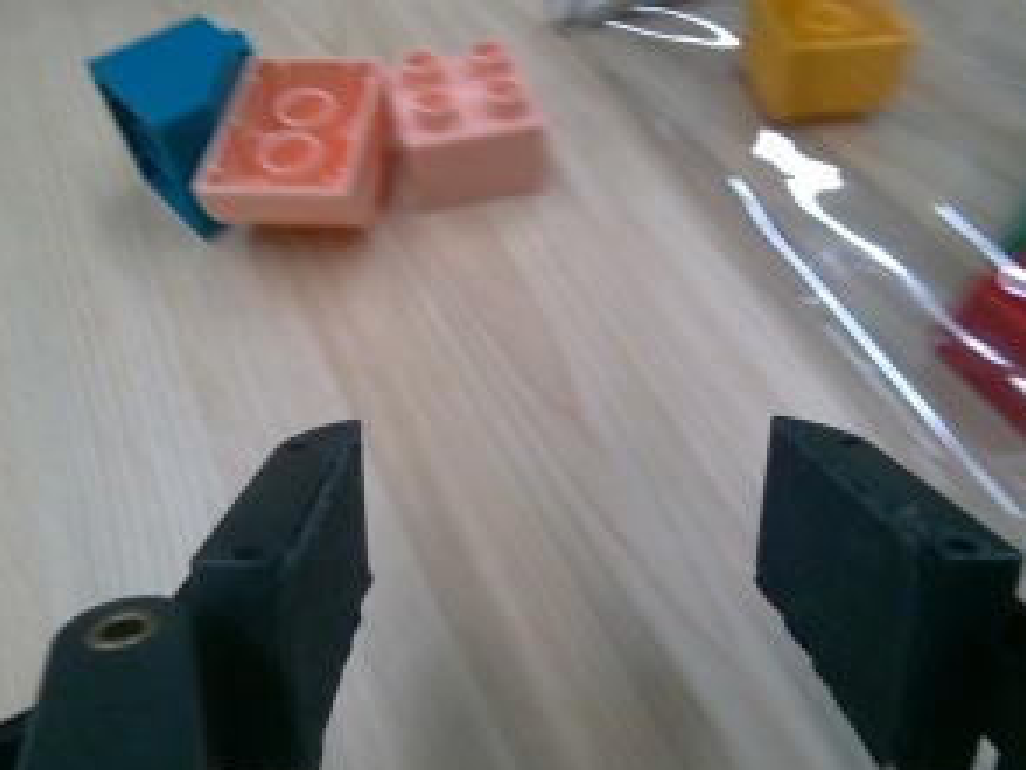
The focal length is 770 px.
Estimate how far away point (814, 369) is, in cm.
15.5
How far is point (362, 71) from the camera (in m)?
0.18
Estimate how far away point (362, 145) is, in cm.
16.2
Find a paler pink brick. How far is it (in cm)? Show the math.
Position in the image: (467, 117)
Edge pixels: (457, 56), (482, 197)
Apparent size = √((482 − 457)² + (197 − 56)²) = 143 px
True size ≈ 3.5 cm
Depth = focal length × true size ÷ apparent size = 770 × 3.5 ÷ 143 = 18.8 cm
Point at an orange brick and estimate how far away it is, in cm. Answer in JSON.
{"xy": [292, 145], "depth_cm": 16.6}
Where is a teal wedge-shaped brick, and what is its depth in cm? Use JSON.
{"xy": [169, 96], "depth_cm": 15.9}
